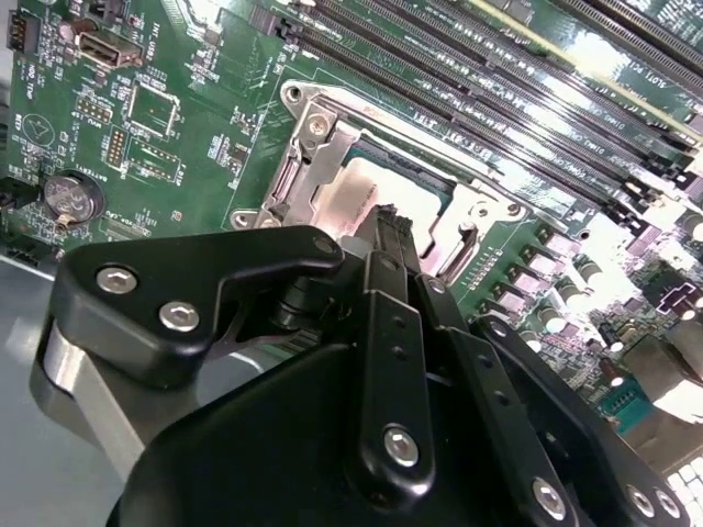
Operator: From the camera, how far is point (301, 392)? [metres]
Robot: 0.075
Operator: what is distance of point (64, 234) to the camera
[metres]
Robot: 0.191
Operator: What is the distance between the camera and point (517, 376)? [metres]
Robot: 0.109
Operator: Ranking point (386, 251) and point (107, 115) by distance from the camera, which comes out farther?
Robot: point (107, 115)
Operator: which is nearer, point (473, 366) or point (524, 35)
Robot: point (473, 366)
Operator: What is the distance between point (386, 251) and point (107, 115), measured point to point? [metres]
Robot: 0.118
